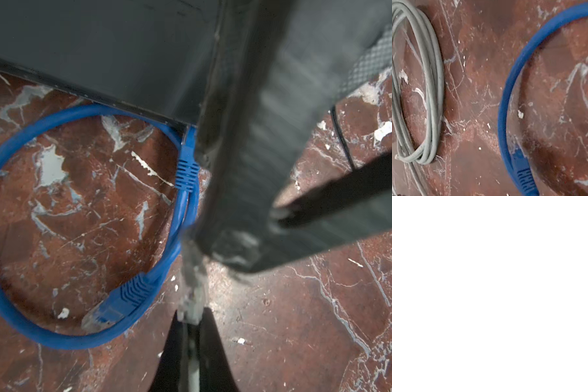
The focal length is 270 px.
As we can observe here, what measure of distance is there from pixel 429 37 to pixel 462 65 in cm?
6.5

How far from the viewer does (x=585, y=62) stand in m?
0.144

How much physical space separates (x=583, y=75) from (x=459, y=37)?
0.142m

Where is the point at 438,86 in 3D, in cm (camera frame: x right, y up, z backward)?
(-5.4, 0.9, -29.4)

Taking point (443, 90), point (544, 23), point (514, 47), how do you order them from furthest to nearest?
point (443, 90)
point (514, 47)
point (544, 23)

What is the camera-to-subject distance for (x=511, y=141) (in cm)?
20.0

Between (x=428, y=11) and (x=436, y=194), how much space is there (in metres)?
0.201

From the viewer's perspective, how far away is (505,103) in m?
0.190

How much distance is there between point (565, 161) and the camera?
15.7 centimetres

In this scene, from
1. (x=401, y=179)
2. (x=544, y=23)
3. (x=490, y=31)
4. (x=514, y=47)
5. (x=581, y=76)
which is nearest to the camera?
(x=581, y=76)

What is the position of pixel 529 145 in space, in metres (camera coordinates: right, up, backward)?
(0.026, -0.031, -0.183)

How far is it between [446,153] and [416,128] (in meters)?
0.101

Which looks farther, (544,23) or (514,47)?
(514,47)

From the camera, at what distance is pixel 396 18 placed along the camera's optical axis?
393mm

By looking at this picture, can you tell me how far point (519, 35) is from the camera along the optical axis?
188 mm

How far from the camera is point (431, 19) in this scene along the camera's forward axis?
30.8 cm

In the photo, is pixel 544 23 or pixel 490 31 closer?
pixel 544 23

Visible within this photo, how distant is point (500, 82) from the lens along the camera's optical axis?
0.687 ft

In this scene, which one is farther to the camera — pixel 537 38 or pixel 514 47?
pixel 514 47

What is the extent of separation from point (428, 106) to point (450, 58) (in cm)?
6.4

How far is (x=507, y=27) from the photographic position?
0.653ft

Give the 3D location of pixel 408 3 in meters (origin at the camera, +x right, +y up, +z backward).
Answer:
(-0.088, 0.093, -0.315)

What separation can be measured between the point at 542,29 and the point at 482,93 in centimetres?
8.4
